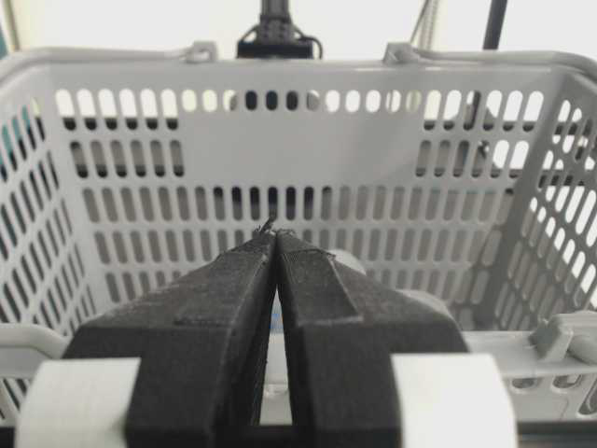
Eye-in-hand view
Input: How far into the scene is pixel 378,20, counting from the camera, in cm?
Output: Maybe 97.2 centimetres.
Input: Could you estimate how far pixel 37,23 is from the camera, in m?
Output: It's roughly 0.949 metres from the lens.
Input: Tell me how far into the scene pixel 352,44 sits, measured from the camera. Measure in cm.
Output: 99.3 centimetres.
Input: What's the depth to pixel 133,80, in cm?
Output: Close to 36.6 centimetres.
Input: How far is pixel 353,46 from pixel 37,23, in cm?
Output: Around 51.4 centimetres.
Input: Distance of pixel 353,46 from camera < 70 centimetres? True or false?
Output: false
